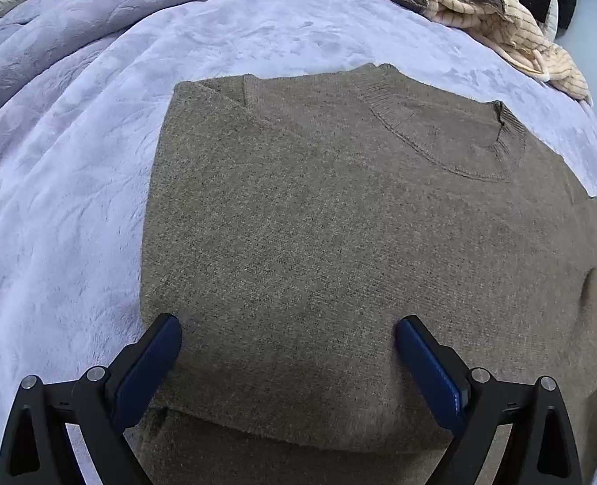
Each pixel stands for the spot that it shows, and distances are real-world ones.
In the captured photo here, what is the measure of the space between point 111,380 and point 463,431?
99 mm

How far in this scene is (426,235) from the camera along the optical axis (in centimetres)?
13.0

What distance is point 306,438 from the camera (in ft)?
0.303

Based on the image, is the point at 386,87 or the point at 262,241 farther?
the point at 386,87

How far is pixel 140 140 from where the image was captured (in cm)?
13.6

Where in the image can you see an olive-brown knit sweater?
(329, 226)

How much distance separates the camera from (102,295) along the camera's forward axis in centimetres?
10.4

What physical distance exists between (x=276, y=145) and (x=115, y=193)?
92 millimetres

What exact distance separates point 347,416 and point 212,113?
0.535 feet

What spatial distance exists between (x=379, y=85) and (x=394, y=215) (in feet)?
0.350

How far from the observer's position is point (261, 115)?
143 millimetres

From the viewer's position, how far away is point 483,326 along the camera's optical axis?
0.116 meters

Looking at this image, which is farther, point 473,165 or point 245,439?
point 473,165

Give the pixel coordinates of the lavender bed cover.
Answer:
[42,226]

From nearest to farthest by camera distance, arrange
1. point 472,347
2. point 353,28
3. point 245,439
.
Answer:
point 245,439
point 472,347
point 353,28

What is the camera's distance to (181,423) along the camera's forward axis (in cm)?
8.8

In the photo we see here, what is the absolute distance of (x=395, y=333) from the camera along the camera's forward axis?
0.111 meters

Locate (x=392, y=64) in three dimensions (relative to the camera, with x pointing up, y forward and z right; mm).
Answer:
(154, 192, 83)

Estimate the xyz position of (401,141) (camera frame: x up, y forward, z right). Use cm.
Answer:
(6.4, 15.6, 6.6)
